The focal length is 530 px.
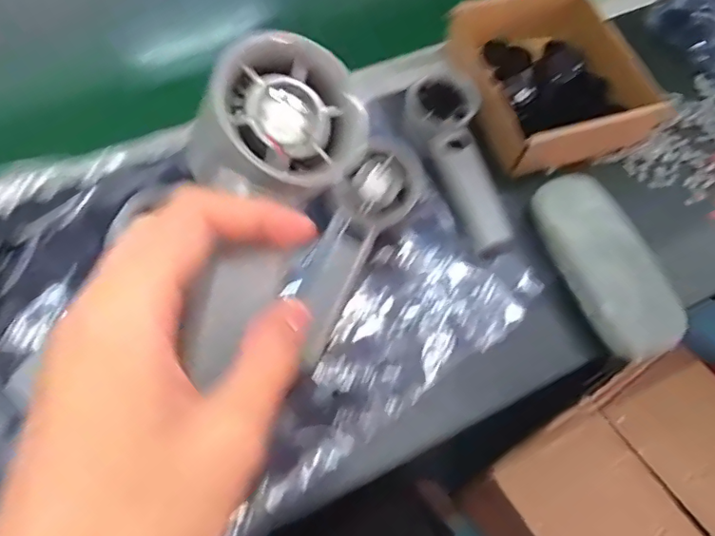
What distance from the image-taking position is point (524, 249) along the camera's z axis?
1.401 ft

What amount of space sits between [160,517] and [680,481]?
83.3cm

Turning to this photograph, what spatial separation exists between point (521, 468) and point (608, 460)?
133 mm

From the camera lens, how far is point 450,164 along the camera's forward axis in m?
0.44

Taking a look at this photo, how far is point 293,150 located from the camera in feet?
0.66

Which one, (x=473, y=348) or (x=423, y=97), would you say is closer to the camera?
(x=473, y=348)

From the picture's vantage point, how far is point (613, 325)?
39.7 centimetres

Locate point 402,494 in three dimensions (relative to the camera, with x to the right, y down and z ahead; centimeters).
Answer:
(4.5, 22.5, 52.6)

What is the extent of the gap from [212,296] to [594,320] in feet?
1.05

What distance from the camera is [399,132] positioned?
0.46 meters

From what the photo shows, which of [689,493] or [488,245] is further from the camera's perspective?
[689,493]

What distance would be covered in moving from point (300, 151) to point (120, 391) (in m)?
0.11

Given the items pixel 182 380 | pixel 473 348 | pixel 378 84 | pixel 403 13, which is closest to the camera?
pixel 182 380

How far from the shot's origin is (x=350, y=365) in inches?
14.71

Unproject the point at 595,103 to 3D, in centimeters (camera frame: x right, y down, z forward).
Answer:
(23.4, -16.2, 52.0)

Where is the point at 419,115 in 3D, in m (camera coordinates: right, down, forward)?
(0.052, -0.128, 0.443)

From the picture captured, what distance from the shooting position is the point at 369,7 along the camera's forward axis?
717 millimetres

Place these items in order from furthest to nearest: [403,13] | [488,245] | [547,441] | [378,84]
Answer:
[547,441] > [403,13] > [378,84] > [488,245]

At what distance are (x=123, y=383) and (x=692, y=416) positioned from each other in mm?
814

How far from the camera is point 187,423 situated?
14.0cm

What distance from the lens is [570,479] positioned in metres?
0.76

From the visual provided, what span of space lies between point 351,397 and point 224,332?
0.20 metres

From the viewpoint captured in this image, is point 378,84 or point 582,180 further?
point 378,84
